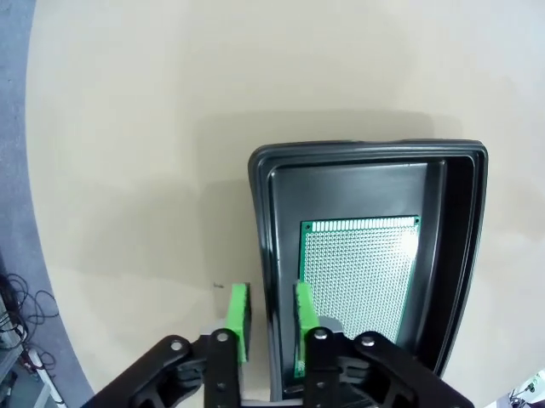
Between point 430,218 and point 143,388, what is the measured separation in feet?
0.604

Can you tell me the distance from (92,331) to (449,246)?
24.5cm

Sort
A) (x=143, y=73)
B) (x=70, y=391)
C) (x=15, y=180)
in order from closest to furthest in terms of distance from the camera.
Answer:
(x=143, y=73)
(x=15, y=180)
(x=70, y=391)

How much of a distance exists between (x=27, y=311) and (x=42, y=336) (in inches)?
5.58

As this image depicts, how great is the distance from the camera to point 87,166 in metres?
0.143

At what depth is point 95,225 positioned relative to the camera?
152 mm

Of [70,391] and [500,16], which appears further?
[70,391]

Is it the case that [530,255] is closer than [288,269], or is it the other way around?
[288,269]

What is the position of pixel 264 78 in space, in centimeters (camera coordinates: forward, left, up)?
(14.7, 0.4, 6.6)

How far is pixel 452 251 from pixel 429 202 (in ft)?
0.120

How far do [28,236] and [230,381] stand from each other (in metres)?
1.279

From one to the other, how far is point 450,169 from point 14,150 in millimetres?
1292

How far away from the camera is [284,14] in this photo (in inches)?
5.45

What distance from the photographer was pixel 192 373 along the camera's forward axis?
94mm

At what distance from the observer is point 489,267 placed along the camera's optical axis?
210mm

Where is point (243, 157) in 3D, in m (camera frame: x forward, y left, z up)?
(0.156, 0.015, 0.026)

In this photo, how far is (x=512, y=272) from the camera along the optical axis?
0.220 meters

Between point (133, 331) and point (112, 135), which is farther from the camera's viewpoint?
point (133, 331)

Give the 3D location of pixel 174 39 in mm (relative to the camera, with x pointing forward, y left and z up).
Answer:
(133, 49, 85)

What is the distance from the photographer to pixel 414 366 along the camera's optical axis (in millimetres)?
87

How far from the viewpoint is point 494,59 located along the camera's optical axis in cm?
16.3

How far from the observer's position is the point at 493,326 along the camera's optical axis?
23.7cm

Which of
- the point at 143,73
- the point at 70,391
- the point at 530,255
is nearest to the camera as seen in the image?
the point at 143,73
